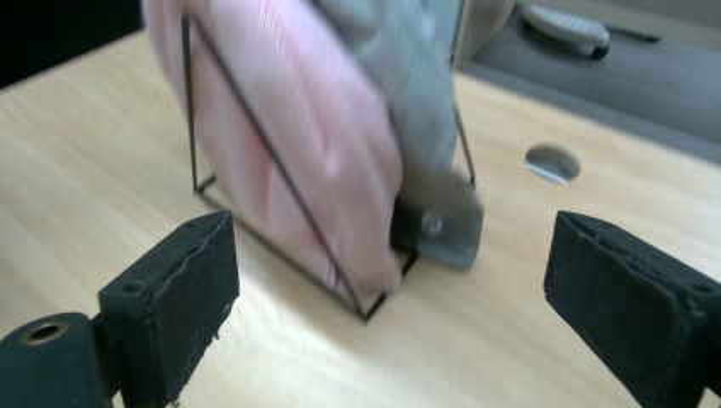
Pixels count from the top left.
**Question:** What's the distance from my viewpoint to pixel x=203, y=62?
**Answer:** 176 mm

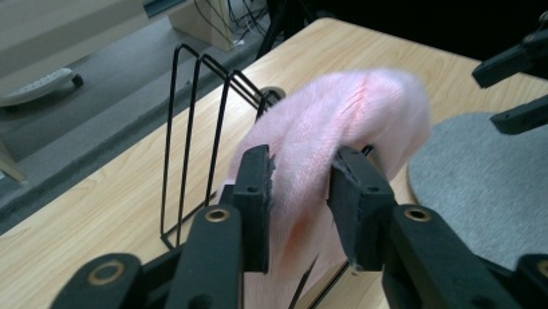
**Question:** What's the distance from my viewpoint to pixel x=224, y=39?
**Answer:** 1600 mm

